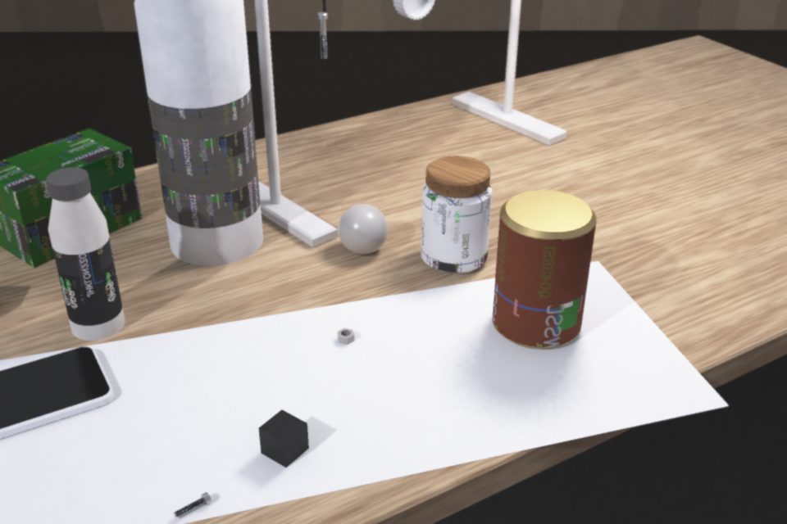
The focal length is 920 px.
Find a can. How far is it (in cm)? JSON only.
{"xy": [543, 268], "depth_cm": 69.6}
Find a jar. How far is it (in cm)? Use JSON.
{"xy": [456, 214], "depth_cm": 79.6}
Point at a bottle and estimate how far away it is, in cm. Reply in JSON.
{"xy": [84, 257], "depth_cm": 70.9}
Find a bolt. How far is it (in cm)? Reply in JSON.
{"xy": [193, 504], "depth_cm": 59.5}
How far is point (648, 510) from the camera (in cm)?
147.2
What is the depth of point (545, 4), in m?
3.41
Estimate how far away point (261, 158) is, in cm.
103.4
